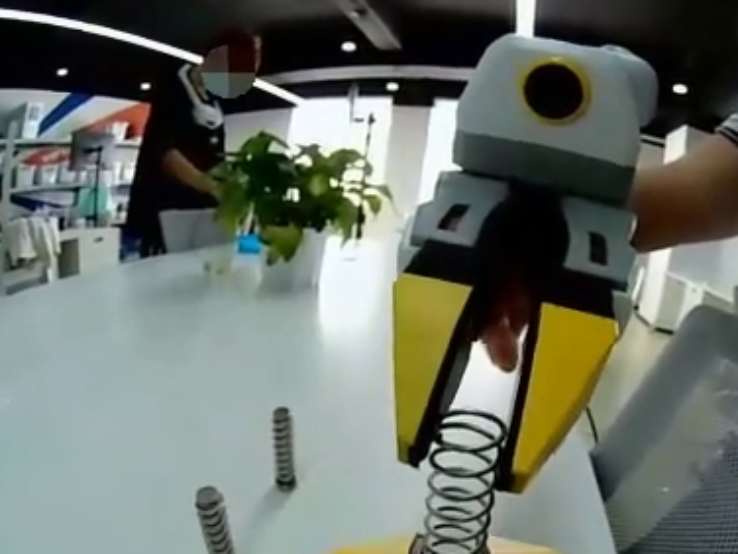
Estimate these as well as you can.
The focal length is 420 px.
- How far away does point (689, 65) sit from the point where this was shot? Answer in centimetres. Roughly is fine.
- 238 cm
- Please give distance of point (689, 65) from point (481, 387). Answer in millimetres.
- 3699 mm
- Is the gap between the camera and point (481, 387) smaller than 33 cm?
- no
